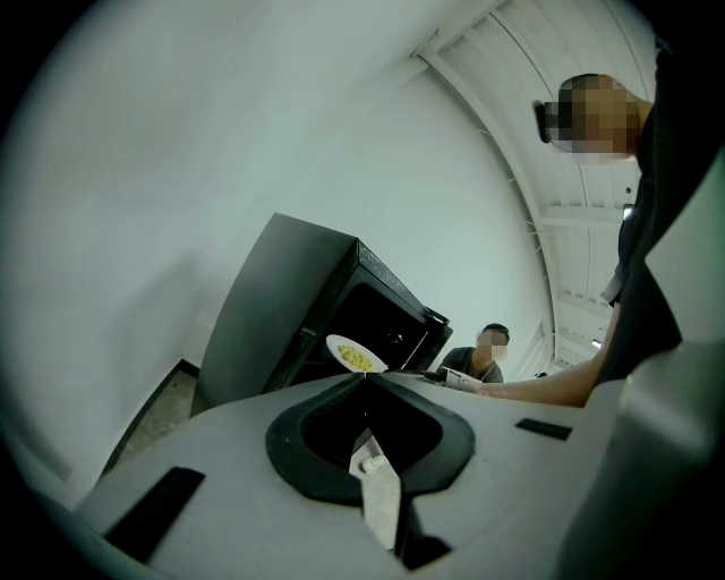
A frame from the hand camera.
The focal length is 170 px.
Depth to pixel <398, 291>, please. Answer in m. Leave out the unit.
0.276
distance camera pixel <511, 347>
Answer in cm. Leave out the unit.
198.9
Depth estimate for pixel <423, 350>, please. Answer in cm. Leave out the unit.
43.7
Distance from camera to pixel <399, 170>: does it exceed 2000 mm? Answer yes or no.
No
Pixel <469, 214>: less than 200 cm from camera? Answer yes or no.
Yes
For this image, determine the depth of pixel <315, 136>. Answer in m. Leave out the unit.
0.701
